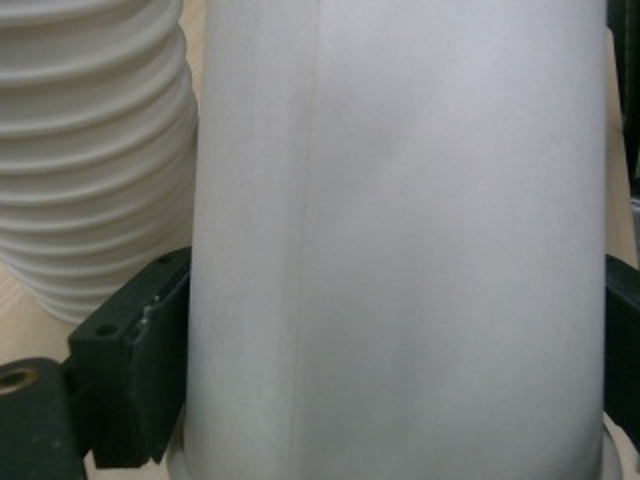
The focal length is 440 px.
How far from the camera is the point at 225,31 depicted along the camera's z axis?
0.066 metres

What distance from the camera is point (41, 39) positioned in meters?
0.101

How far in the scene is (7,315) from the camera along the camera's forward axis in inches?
7.28

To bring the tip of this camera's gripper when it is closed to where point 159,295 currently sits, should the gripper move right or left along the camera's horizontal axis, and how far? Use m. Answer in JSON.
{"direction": "left", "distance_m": 0.042}

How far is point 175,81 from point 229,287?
10.0 centimetres

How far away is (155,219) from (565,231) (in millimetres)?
135

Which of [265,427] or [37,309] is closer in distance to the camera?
[265,427]

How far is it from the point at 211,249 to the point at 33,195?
87 mm

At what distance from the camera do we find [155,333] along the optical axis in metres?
0.071

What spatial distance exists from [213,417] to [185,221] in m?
0.116

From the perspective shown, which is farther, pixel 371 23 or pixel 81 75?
pixel 81 75

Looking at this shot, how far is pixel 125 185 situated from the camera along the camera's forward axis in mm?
137

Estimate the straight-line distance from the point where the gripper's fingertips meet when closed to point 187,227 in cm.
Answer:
9.4

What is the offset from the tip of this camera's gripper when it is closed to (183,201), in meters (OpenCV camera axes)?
(-0.066, -0.022, 0.053)

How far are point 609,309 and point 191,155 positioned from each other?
5.57 inches

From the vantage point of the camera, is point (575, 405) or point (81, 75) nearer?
point (575, 405)

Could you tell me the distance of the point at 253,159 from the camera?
0.062 meters

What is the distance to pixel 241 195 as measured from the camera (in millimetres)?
63

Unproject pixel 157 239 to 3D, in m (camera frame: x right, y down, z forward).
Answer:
(-0.060, 0.000, 0.163)

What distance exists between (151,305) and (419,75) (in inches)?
2.15

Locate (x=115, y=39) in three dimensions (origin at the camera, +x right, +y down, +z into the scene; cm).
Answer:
(-5.1, -5.0, 11.1)

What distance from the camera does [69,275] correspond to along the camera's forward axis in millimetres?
156

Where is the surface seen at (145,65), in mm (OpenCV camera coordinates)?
(-49, -49, 123)

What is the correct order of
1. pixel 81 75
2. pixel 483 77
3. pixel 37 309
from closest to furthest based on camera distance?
pixel 483 77
pixel 81 75
pixel 37 309

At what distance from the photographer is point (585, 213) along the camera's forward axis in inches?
2.32

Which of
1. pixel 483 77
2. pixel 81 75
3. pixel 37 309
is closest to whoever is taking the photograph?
pixel 483 77

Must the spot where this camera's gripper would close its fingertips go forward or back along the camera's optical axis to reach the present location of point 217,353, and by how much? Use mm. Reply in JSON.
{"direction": "back", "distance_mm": 45}
